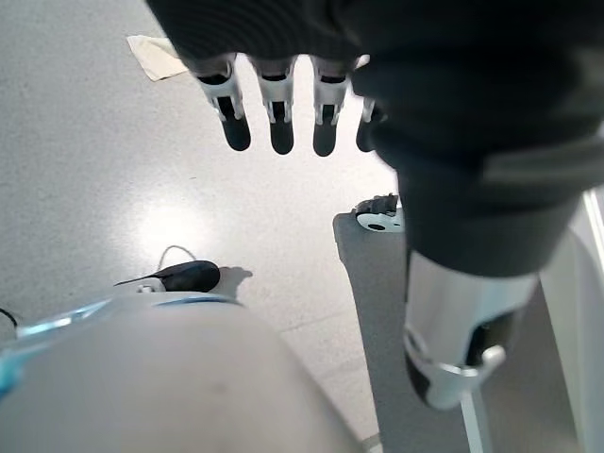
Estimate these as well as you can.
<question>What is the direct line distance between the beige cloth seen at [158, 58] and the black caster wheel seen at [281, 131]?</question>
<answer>645 mm or so.</answer>
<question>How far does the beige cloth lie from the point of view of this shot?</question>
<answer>Somewhere near 648 mm.</answer>
